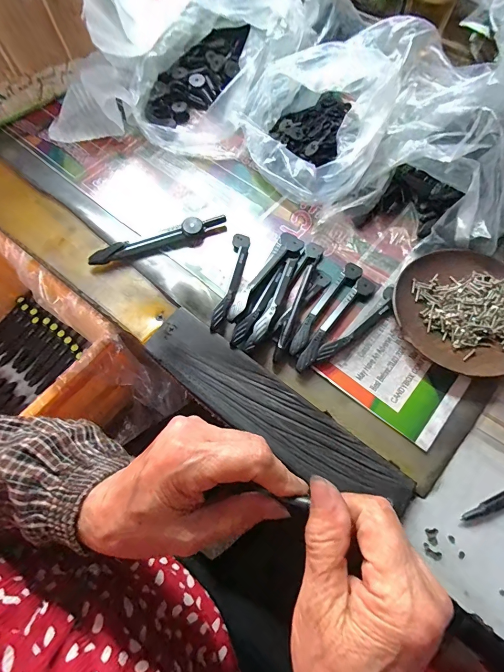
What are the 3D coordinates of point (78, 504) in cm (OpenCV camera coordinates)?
(-9.9, 9.6, 20.0)

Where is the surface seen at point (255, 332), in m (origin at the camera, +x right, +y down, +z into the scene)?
(0.002, -0.002, 0.279)

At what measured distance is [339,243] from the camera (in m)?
0.34

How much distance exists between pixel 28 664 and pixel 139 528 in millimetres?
101

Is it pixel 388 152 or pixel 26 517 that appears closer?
pixel 26 517

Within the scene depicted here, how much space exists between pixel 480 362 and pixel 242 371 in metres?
0.19

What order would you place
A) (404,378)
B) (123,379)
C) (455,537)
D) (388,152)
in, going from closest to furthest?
1. (455,537)
2. (404,378)
3. (388,152)
4. (123,379)

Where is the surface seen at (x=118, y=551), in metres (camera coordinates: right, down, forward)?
(-0.071, 0.115, 0.188)

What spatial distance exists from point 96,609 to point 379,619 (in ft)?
0.65

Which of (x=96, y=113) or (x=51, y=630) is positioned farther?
(x=96, y=113)

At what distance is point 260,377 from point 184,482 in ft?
0.39

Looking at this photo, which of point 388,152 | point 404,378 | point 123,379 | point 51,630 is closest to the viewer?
point 51,630

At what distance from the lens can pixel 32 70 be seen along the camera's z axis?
407 millimetres

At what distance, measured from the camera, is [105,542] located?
0.614 ft

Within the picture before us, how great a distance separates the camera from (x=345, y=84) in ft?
1.13

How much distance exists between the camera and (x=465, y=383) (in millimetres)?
279

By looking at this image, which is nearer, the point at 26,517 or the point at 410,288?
the point at 26,517

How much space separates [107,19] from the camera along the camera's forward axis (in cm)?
38.3

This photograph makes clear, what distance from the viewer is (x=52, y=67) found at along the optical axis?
1.334 feet

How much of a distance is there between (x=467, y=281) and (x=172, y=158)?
326 mm

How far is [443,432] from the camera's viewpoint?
10.40 inches

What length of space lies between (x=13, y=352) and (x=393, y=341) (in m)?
0.69

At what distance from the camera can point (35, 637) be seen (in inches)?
7.95
